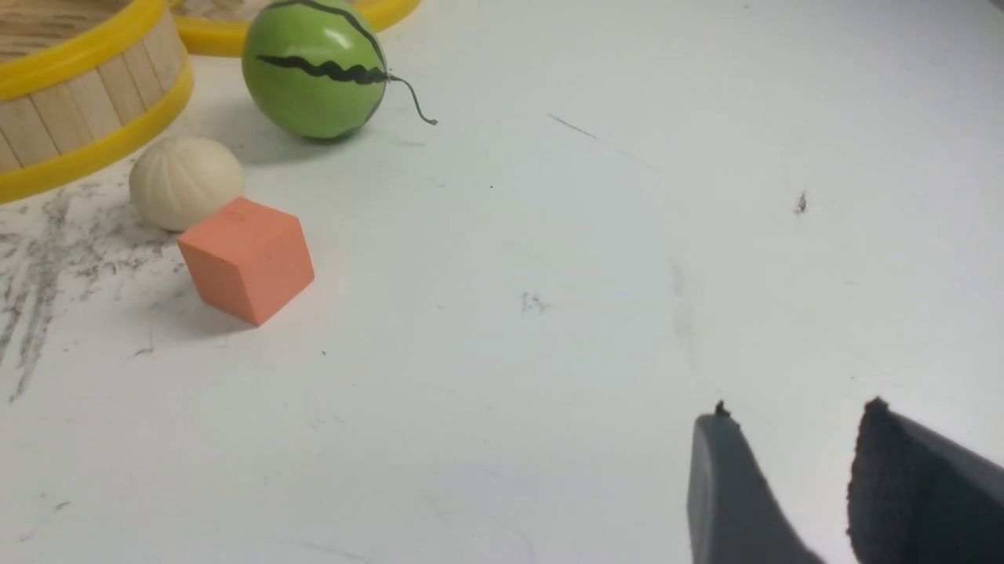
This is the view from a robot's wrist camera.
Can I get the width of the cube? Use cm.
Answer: About 5.3 cm across.
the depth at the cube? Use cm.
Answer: I'd say 28.2 cm.
